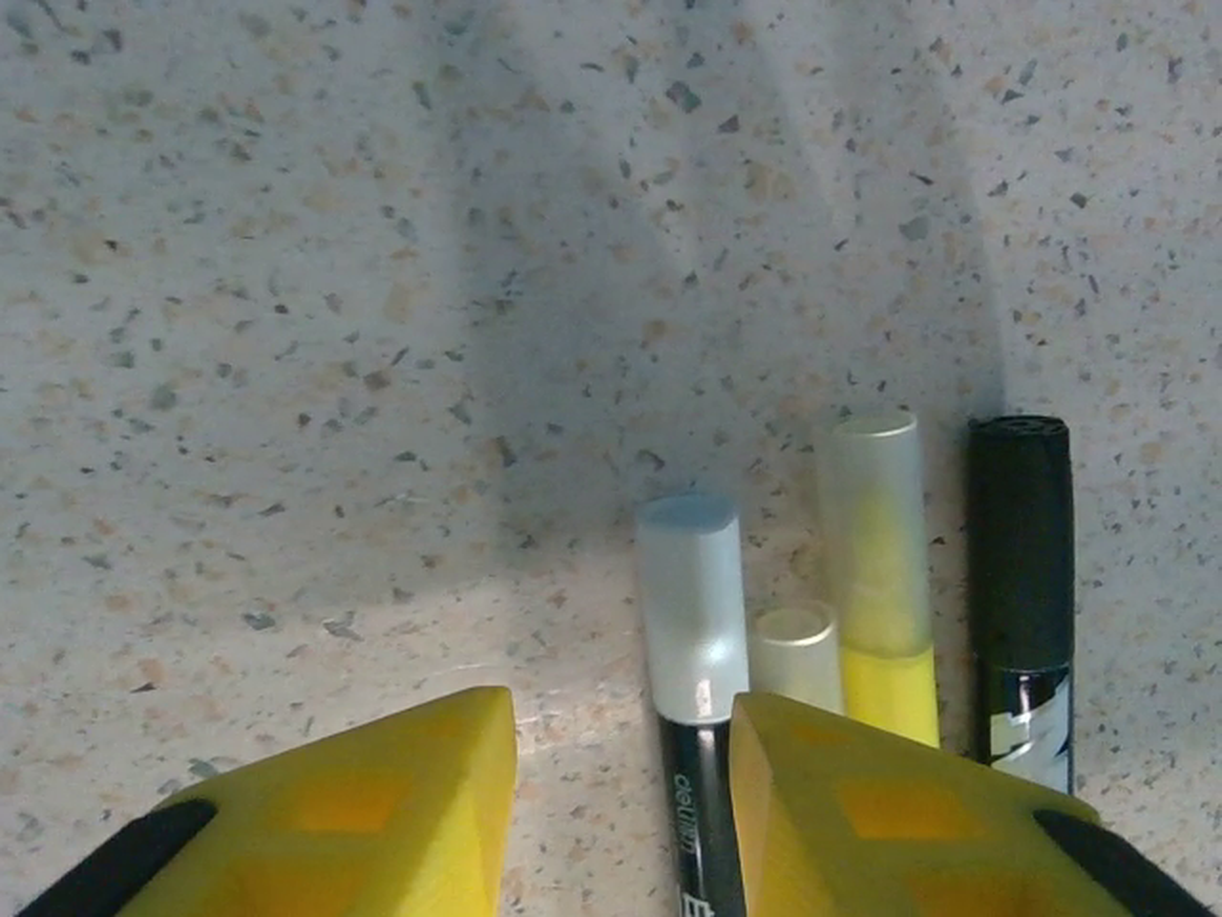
Q1. If the black cap at x=1020, y=478 shifted slightly left in the frame, would the horizontal distance between the black cap at x=1020, y=478 and the translucent white cap at x=690, y=554 shrink?
A1. Yes

Q2. After the black cap at x=1020, y=478 and the translucent white cap at x=690, y=554 trade places, the black cap at x=1020, y=478 ends up on which side of where it started in the image, right or left?
A2. Left

